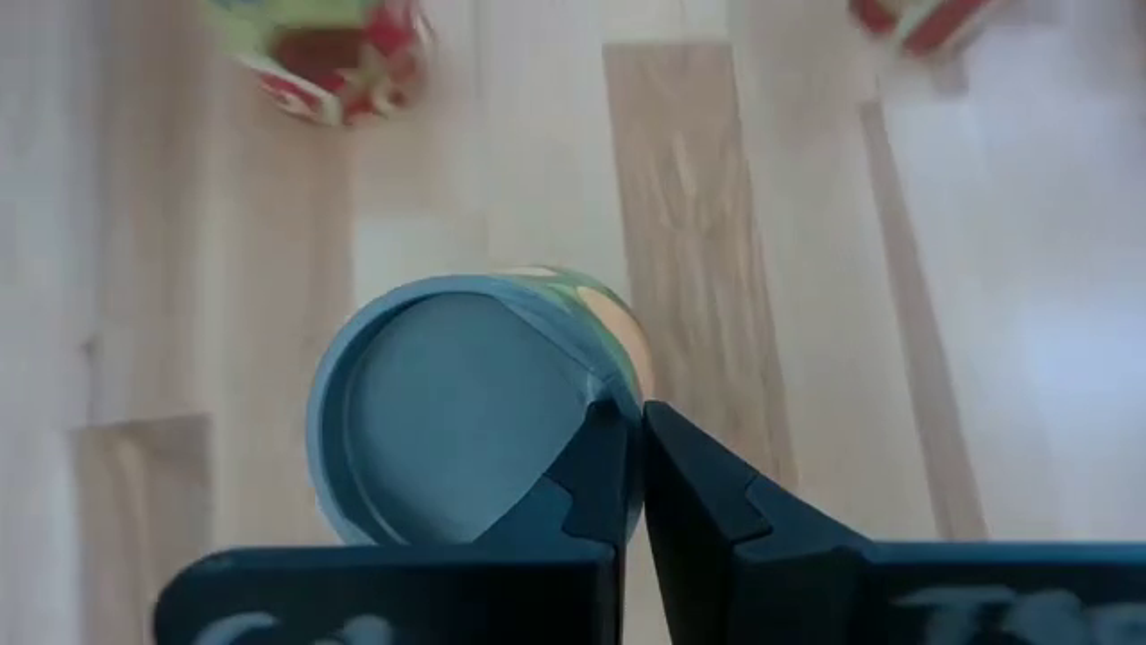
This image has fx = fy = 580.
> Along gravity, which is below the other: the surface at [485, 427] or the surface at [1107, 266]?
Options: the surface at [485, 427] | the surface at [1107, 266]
the surface at [1107, 266]
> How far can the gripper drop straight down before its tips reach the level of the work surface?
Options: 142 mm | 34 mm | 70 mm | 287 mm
70 mm
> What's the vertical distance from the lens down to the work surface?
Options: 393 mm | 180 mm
180 mm
